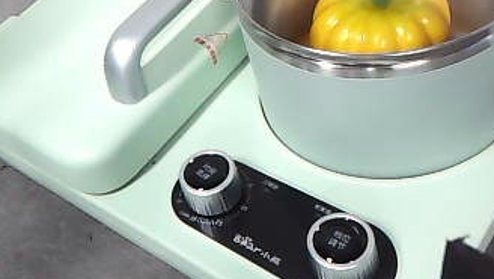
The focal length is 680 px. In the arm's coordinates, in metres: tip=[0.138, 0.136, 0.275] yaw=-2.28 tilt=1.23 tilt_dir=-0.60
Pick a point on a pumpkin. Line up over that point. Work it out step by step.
Pumpkin: pixel (378, 17)
Going straight down, the gripper lands: below the image
Offset right in the image ≈ 0.067 m
Offset up in the image ≈ 0.252 m
Image right, in the arm's axes = (cos(yaw), sin(yaw)) = (cos(-2.28), sin(-2.28)) = (-0.651, -0.759)
Image up, in the arm's axes = (-sin(yaw), cos(yaw)) = (0.759, -0.651)
Move = offset right × image right + offset up × image up = 0.067 × (-0.651, -0.759) + 0.252 × (0.759, -0.651) = (0.148, -0.215) m
New position = tip + move = (0.138, 0.136) + (0.148, -0.215) = (0.286, -0.079) m
Length of the move = √(0.148² + (-0.215)²) = 0.261 m
Lined up before moving (within 0.02 m)? 0.261 ≥ 0.02, so no
